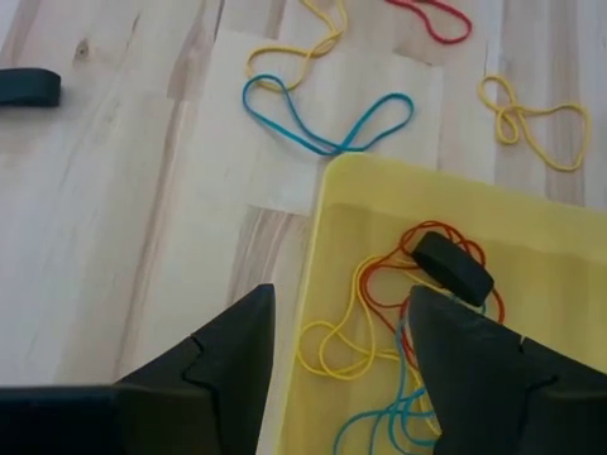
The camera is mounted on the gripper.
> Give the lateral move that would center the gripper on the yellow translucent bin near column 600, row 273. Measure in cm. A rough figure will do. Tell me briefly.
About 21 centimeters right.
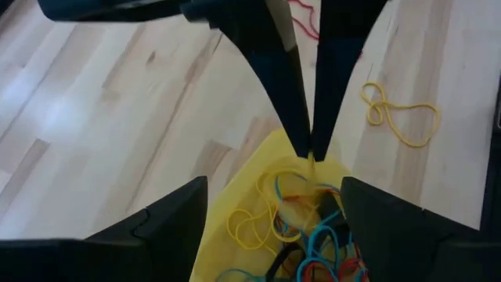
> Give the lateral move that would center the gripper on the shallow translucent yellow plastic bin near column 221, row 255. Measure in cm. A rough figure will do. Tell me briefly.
About 4 centimeters left.
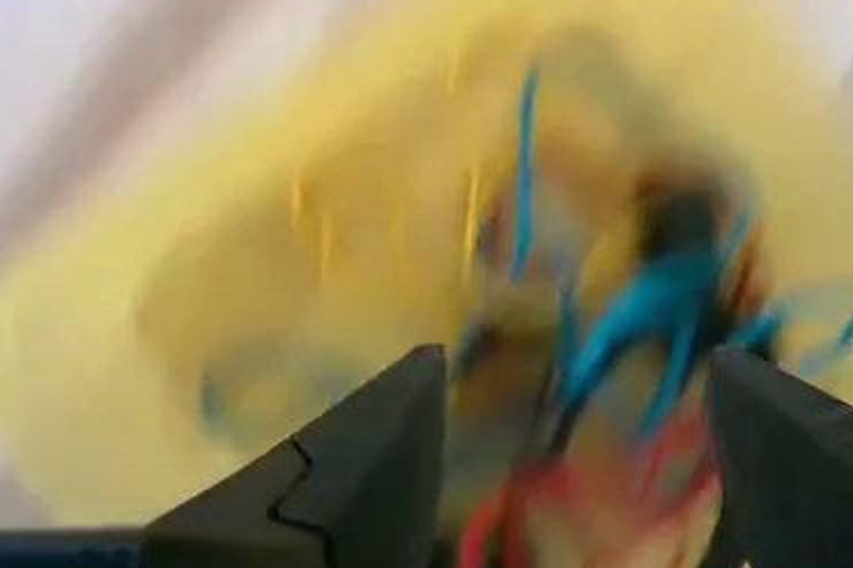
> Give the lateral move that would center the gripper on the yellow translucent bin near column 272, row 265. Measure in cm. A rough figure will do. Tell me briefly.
About 8 centimeters left.
